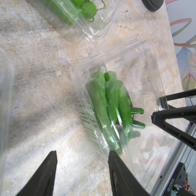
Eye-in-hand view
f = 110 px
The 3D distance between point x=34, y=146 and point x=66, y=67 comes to 10.4 cm.
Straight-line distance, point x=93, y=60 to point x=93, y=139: 12.1 cm.
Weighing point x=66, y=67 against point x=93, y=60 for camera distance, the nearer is point x=66, y=67.
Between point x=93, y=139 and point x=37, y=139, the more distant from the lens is point x=93, y=139.
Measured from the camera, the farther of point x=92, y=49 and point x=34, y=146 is point x=92, y=49.
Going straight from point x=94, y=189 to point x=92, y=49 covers 21.3 cm.
